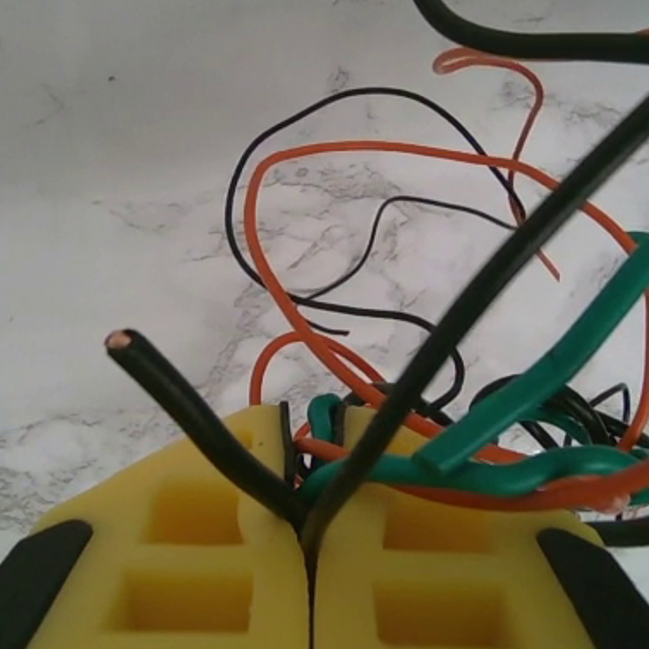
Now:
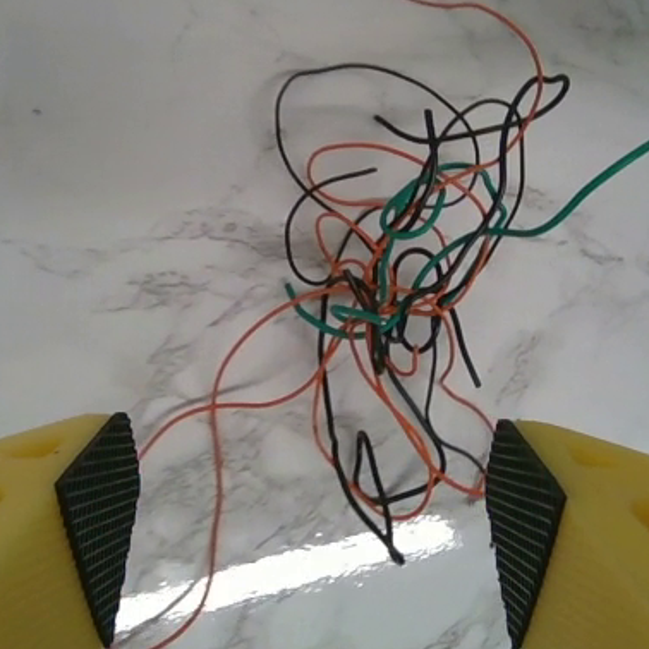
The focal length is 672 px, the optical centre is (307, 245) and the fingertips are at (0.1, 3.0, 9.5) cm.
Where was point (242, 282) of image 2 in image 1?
[318, 224]
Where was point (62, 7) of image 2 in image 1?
out of view
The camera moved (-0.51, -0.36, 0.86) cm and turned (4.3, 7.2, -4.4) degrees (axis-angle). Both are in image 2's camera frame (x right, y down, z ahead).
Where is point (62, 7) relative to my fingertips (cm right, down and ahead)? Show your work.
Same point in image 1: out of view, so can't triangulate
Estimated depth ≈ 26.2 cm
Right of the camera = (x − centre x) × depth ÷ focal length = (62 − 307) × 26.2 ÷ 672 = -9.6 cm
Down from the camera = (y − centre y) × depth ÷ focal length = (7 − 245) × 26.2 ÷ 672 = -9.3 cm
From the fingertips = (right, down, depth) − fingertips = (-9.6, -9.3, 26.2) − (0.1, 3.0, 9.5) = (-9.7, -12.3, 16.7) cm
Between the fingers? no
